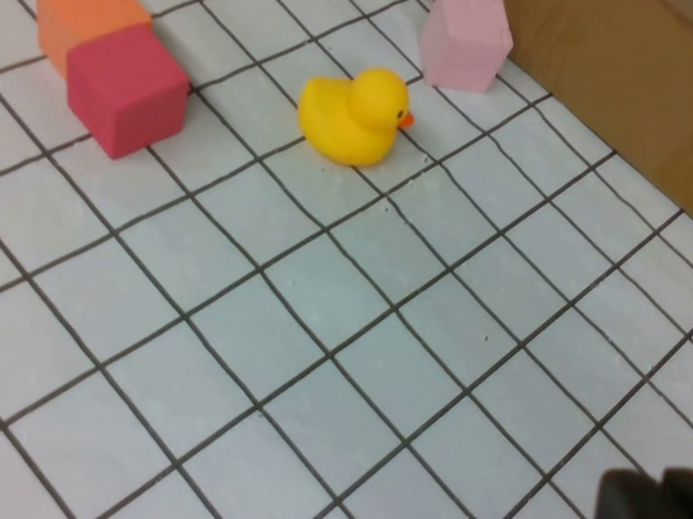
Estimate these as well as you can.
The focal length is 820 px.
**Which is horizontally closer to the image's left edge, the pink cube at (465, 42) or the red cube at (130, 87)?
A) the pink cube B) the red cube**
B)

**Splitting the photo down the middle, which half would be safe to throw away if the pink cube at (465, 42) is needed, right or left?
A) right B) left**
B)

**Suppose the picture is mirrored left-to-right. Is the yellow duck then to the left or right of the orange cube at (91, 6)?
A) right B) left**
B)

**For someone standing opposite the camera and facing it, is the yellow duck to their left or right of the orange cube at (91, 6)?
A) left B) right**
A)

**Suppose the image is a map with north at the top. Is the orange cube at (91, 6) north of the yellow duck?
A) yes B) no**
A)

